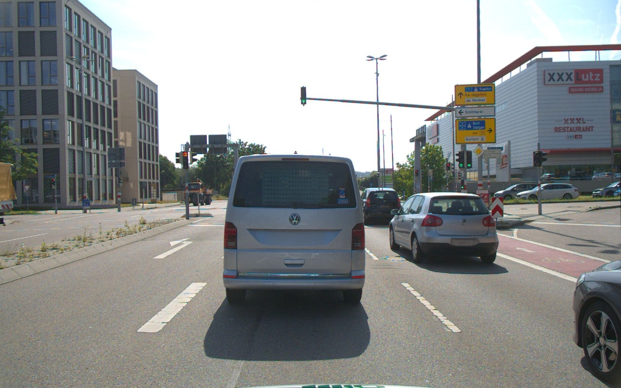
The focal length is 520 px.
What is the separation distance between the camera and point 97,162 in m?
76.7

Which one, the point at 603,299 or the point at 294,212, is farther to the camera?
the point at 294,212

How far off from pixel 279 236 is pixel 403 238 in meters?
6.88

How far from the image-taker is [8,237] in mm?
18732

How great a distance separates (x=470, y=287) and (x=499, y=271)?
6.69 ft

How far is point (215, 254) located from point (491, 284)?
6481mm

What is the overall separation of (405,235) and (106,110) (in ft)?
252

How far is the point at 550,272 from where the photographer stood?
9.99 m

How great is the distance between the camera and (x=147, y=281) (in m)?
8.66

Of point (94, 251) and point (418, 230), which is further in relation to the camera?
point (94, 251)

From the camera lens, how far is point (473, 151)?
26.0 metres

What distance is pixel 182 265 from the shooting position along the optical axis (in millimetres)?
10545

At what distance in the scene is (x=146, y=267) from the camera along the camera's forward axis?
10.3m

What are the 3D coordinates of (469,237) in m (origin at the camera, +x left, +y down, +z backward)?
(-3.04, 0.88, -10.30)

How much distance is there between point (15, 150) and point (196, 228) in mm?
44037

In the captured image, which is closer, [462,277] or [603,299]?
[603,299]

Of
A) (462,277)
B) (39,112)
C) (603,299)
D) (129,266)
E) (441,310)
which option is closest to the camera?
(603,299)

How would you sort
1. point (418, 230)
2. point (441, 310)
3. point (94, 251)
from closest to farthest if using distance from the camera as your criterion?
point (441, 310) → point (418, 230) → point (94, 251)

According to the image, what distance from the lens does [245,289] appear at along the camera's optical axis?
6.12 meters

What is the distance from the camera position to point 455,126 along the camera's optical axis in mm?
26024

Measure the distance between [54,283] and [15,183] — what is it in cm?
1293

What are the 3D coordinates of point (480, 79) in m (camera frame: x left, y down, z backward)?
(-8.69, -5.60, -27.57)

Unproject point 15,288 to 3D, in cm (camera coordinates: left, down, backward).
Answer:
(459, 143, -800)
